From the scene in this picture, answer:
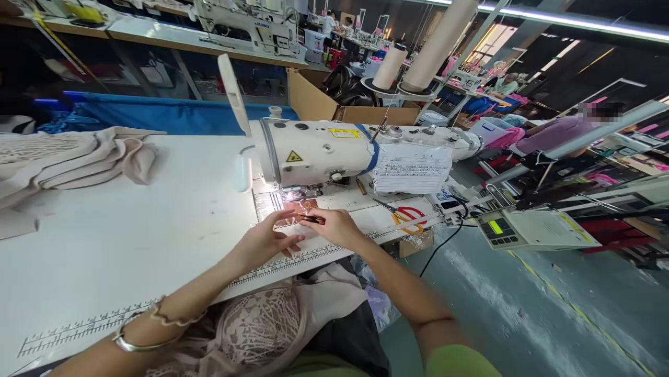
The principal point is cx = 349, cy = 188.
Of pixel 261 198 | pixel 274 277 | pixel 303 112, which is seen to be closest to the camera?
pixel 274 277

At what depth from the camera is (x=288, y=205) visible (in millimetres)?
398

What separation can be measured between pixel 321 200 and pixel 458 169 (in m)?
2.724

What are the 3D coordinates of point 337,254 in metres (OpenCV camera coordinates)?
(-0.026, 0.188, 0.354)

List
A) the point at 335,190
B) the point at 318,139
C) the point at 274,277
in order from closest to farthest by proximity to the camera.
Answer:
the point at 318,139
the point at 274,277
the point at 335,190

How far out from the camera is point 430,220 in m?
0.473

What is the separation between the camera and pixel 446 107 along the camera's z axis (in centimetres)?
314.4

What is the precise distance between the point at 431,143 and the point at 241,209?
43.1 centimetres

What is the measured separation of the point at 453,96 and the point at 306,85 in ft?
11.131

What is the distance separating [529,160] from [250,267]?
2.232 ft

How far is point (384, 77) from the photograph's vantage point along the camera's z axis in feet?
1.427

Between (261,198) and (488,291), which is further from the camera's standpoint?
(488,291)

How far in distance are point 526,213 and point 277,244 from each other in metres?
0.496

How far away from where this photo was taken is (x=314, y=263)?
0.331 metres

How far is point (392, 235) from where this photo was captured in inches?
15.98

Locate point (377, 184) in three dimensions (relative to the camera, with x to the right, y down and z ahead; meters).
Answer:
(0.052, -0.011, 0.310)

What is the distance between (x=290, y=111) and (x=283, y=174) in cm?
68.2

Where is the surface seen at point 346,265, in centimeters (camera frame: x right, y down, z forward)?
(-1.0, 30.6, 49.6)

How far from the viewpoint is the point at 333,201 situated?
0.440 metres

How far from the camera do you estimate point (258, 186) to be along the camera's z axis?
409 millimetres

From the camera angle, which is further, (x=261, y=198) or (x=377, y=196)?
(x=377, y=196)

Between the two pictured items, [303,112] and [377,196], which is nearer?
[377,196]

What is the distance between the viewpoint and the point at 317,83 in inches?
24.95
